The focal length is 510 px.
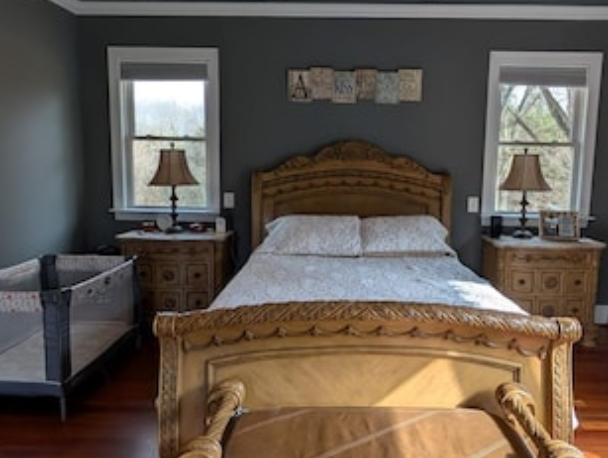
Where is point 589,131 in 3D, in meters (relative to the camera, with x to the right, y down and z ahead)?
(2.38, -0.80, 4.07)

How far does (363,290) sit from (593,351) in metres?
2.22

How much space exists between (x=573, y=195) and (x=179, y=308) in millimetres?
3391

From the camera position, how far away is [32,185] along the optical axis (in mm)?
3800

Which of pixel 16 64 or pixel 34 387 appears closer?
pixel 34 387

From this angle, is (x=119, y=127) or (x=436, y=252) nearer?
(x=436, y=252)

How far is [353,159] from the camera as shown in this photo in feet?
13.6

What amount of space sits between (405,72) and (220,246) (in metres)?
2.04

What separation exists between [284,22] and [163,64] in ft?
3.44

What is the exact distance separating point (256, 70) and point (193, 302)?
1.94 metres

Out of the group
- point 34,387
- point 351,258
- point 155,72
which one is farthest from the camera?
point 155,72

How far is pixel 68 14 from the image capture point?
13.8 ft

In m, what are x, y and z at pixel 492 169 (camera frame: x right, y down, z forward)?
(1.59, -0.50, 4.16)

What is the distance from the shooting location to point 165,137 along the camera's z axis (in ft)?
14.4

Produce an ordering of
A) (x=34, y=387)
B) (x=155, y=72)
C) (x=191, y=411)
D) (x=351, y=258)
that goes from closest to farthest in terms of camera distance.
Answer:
(x=191, y=411)
(x=34, y=387)
(x=351, y=258)
(x=155, y=72)

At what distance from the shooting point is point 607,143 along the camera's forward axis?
13.4 feet

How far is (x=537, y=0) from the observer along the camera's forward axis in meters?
3.79

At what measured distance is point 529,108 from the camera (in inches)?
163

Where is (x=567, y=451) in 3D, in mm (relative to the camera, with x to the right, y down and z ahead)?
(793, 663, 1472)

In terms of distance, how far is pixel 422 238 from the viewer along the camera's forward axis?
143 inches

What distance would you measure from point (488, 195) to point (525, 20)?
1.42 m

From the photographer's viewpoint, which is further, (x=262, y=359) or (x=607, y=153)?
(x=607, y=153)

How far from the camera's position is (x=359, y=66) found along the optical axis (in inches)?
163
